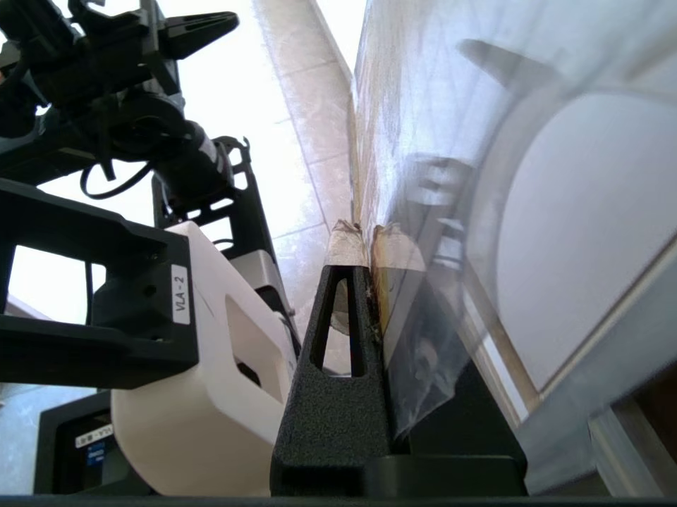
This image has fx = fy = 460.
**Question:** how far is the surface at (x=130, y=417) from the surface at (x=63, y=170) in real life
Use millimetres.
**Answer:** 353 millimetres

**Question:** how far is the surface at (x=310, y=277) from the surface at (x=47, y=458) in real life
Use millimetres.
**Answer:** 1130 millimetres

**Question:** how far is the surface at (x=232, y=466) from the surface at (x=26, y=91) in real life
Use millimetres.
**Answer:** 380 millimetres

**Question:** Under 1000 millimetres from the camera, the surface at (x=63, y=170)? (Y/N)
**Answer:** Y

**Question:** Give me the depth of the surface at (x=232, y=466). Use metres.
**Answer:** 0.280 metres

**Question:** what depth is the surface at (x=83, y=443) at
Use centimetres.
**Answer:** 43.8 centimetres

